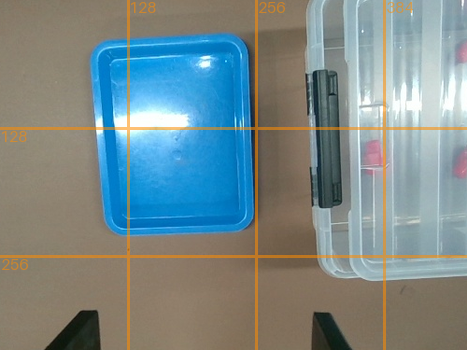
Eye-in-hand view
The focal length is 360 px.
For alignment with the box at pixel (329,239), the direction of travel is right.
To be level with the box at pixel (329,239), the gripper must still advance 31.7 centimeters.
